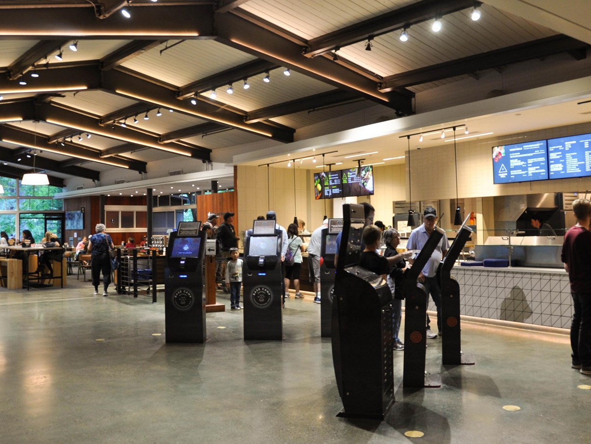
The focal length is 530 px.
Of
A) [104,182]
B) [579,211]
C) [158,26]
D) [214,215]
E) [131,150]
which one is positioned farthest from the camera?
[104,182]

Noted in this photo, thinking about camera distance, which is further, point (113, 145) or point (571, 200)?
point (113, 145)

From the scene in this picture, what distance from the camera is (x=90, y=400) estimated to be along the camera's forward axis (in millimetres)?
4169

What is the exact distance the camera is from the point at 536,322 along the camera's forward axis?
260 inches

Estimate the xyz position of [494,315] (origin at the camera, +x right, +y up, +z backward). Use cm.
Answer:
(267, -126, -711)

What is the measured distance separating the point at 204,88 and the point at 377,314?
8198 mm

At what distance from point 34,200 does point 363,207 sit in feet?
78.8

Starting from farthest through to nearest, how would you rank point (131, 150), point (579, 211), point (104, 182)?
point (104, 182)
point (131, 150)
point (579, 211)

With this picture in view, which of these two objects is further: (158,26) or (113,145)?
(113,145)

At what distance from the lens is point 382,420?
3565 mm

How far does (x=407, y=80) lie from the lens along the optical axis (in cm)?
925

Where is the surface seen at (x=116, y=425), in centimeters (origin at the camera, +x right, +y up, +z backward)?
(-120, -136, -361)

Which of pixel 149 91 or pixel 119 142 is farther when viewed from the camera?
pixel 119 142

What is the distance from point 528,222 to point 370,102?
14.3 feet

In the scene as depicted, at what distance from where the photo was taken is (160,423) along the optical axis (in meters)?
3.63

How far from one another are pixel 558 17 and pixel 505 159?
519 centimetres

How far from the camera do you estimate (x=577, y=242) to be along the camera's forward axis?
4729 mm

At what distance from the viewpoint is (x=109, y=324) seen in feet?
25.4

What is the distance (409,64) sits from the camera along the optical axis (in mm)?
8972

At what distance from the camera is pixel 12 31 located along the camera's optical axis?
6.70 metres

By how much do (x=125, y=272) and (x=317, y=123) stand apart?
18.4ft

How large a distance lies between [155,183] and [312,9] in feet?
41.5

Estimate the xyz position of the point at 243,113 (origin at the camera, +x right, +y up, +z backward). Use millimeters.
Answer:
(-1226, 2545, -12534)
